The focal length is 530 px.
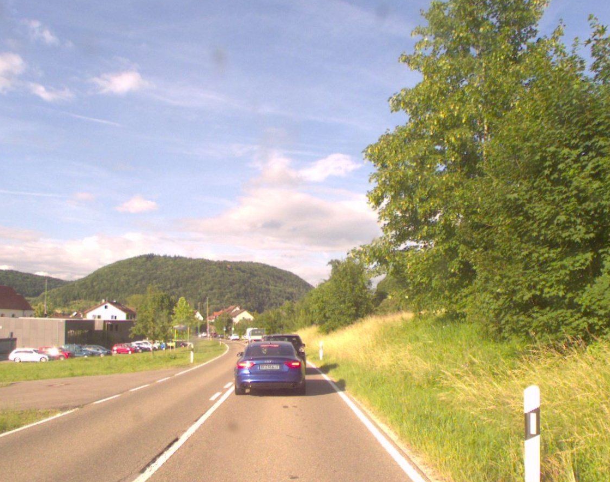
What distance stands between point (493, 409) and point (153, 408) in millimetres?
6709

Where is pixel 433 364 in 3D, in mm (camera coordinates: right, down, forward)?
(3412, 3278, 13956)

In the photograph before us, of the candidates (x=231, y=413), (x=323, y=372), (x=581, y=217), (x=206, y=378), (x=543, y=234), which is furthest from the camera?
(x=323, y=372)

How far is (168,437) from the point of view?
7.39 meters

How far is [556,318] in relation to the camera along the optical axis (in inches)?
467

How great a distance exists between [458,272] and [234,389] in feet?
35.1

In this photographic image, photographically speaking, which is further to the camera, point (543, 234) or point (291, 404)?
point (543, 234)

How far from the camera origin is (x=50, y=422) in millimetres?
8657

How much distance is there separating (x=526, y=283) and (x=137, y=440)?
399 inches

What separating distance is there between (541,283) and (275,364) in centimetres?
641

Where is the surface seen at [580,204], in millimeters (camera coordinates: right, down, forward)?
(6666, -792, 13547)

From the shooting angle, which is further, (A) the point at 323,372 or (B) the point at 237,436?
(A) the point at 323,372

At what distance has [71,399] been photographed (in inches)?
501

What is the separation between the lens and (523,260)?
1495 cm

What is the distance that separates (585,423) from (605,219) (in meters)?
6.69

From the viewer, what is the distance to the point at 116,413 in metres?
9.77

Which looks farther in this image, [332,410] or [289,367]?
[289,367]

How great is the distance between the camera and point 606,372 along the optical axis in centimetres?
749

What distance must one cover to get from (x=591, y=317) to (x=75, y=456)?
10.8 m

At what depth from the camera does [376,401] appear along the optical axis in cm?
1062

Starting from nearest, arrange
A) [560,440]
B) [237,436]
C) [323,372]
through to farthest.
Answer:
[560,440]
[237,436]
[323,372]

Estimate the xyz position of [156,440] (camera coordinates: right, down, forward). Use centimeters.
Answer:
(-217, 285, 725)

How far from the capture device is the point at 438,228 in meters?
18.2
